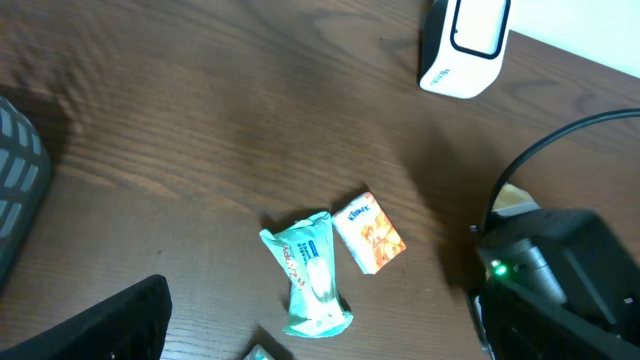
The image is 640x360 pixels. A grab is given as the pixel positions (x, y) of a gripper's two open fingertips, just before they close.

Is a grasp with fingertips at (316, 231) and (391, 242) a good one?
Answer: No

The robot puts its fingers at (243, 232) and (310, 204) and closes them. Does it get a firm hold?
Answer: No

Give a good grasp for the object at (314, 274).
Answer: [[330, 204], [356, 280]]

